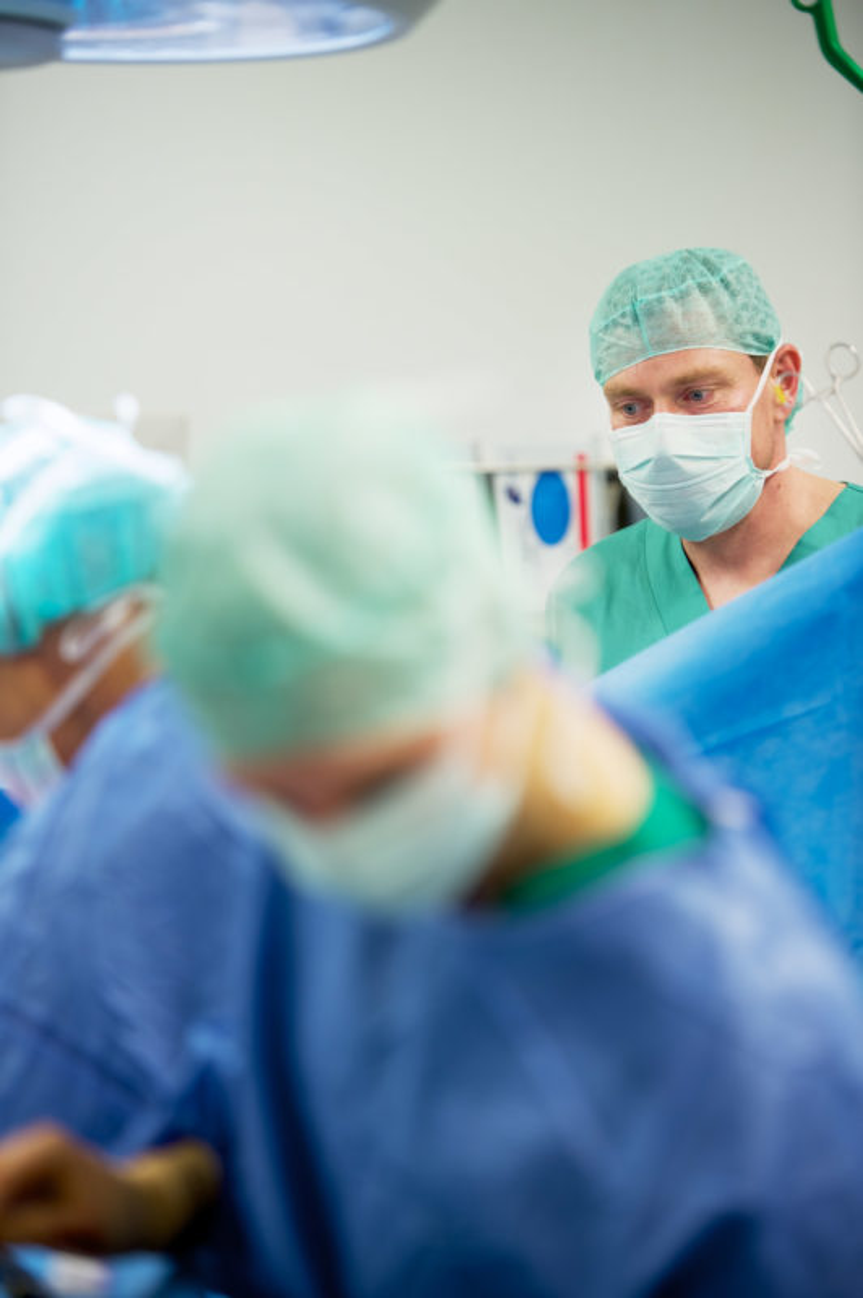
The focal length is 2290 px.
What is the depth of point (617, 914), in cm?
148.2
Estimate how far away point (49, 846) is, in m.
1.793
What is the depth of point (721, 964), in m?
1.507
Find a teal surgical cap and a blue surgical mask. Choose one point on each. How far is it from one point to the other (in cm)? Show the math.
Teal surgical cap: pixel (334, 584), depth ≈ 143.2 cm
Blue surgical mask: pixel (401, 839), depth ≈ 142.8 cm
Offset across the image ≈ 16.5 cm
Depth offset = 143.2 − 142.8 = 0.4 cm
Total distance = √(offset across the image² + depth offset²) = √(16.5² + 0.4²) = 16.5 cm
